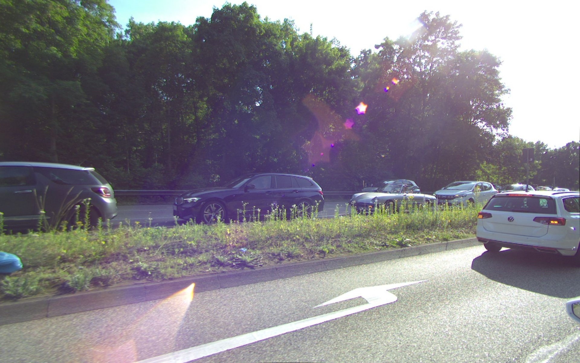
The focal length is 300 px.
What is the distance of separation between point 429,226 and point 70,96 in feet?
60.7

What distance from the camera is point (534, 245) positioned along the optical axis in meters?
5.35

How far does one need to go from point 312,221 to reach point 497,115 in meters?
44.0

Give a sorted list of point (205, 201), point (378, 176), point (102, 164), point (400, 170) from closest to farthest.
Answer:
point (205, 201)
point (102, 164)
point (378, 176)
point (400, 170)

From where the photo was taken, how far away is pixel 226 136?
2421 cm

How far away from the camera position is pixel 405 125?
31608 millimetres

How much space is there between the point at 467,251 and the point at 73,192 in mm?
8573

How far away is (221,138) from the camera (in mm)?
23040

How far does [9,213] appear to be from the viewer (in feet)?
18.7

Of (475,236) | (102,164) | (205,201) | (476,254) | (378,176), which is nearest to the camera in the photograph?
(475,236)

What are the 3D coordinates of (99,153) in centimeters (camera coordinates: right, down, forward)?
(-1233, -183, 1904)

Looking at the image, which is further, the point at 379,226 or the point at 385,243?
the point at 379,226

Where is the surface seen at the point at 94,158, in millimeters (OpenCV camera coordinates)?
(-12936, -1596, 19491)

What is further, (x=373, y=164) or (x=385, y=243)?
(x=373, y=164)

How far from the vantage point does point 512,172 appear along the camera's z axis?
47.2 meters

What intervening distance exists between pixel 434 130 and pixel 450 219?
24556 mm

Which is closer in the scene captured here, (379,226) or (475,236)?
(475,236)

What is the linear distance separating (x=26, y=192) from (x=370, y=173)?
27552mm

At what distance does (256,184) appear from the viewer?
9685mm

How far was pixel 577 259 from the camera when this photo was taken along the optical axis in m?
6.33

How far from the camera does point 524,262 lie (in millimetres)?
5994

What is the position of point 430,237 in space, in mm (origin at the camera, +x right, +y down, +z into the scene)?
(3614, 1360, 7794)

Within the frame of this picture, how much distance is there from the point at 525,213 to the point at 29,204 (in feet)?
30.7
